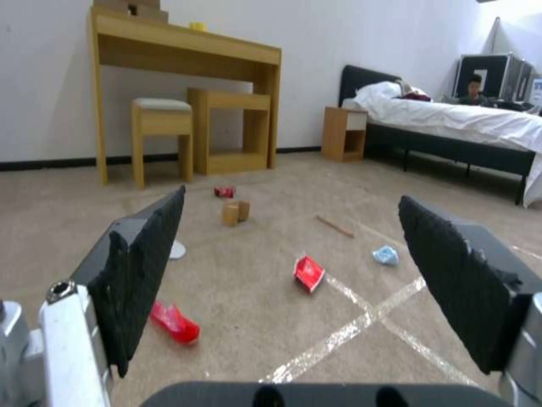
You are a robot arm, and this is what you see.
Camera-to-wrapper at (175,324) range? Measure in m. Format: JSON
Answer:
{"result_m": 0.74}
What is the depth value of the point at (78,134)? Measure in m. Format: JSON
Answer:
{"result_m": 1.96}
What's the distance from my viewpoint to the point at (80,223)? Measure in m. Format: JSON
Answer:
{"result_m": 1.27}
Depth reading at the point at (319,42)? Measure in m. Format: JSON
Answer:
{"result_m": 3.10}
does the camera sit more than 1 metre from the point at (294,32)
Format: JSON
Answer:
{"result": true}
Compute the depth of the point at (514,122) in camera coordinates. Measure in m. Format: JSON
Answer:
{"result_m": 2.18}
